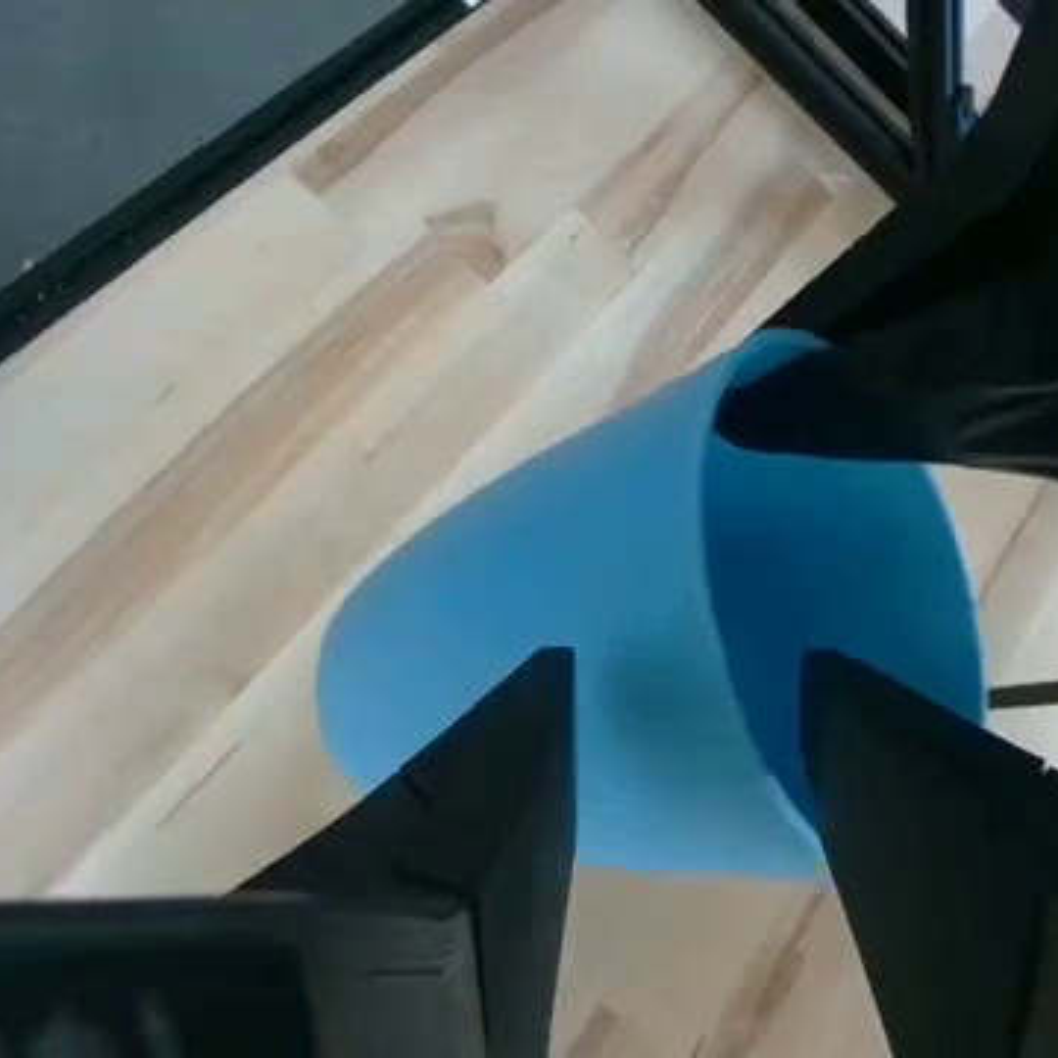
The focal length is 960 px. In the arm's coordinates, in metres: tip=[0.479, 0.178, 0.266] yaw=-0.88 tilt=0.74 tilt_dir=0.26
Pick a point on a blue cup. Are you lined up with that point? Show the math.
Blue cup: at (689, 556)
Where the gripper would land if lowered straight down: (714, 688)
Offset right in the picture ≈ -0.005 m
Offset up in the picture ≈ 0.013 m
Picture right, in the arm's axes = (cos(yaw), sin(yaw)) = (cos(-0.88), sin(-0.88)) = (0.637, -0.771)
Picture up, in the arm's axes = (-sin(yaw), cos(yaw)) = (0.771, 0.637)
Move = offset right × picture right + offset up × picture up = -0.005 × (0.637, -0.771) + 0.013 × (0.771, 0.637) = (0.007, 0.012) m
New position = tip + move = (0.479, 0.178) + (0.007, 0.012) = (0.486, 0.190) m
Length of the move = √(0.007² + 0.012²) = 0.014 m
Lined up (within 0.02 m)? 0.014 < 0.02, so yes
